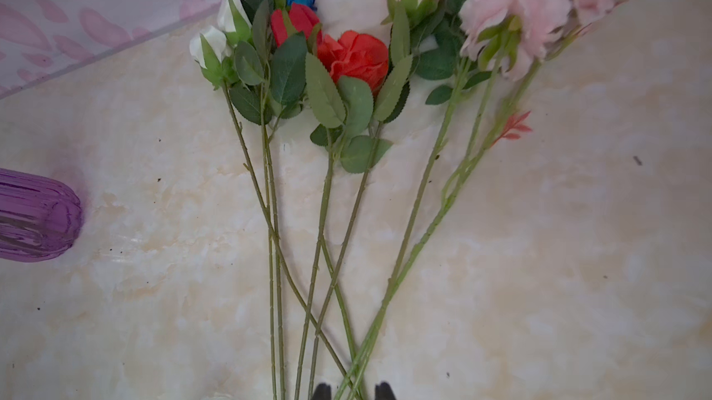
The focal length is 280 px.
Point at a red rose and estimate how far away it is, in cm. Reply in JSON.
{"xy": [357, 57], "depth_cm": 25.2}
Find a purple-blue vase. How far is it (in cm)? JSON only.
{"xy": [18, 214], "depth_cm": 32.3}
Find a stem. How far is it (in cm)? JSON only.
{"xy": [362, 360], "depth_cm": 25.2}
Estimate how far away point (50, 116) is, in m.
0.447
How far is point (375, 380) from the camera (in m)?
0.250
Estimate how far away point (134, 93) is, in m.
0.402
